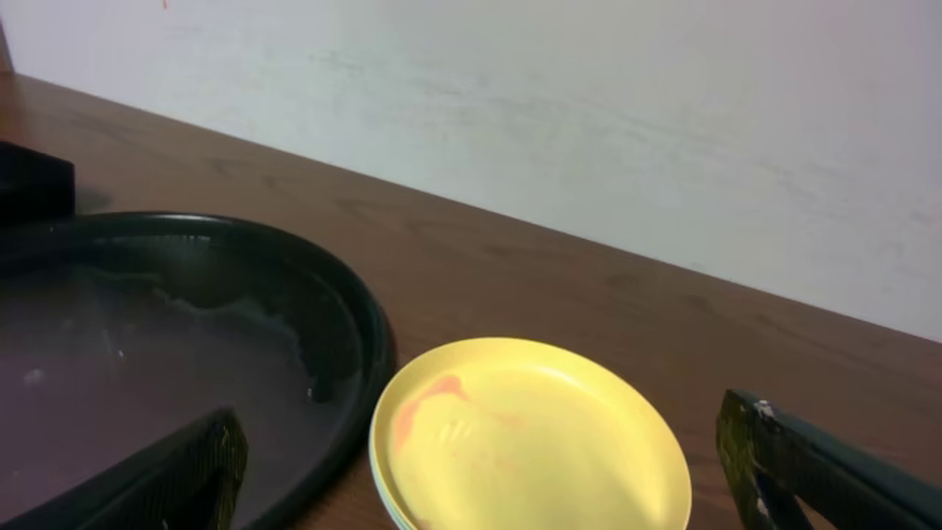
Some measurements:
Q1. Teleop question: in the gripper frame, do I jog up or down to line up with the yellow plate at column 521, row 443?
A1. Down

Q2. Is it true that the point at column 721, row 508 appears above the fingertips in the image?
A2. Nope

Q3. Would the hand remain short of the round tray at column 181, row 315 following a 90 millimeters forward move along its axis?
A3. Yep

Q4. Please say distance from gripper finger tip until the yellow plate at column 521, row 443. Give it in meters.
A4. 0.231 meters

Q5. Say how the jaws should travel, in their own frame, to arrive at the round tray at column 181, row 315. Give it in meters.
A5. Left: 0.216 meters; down: 0.113 meters; forward: 0.235 meters

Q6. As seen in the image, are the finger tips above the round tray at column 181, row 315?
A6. Nope

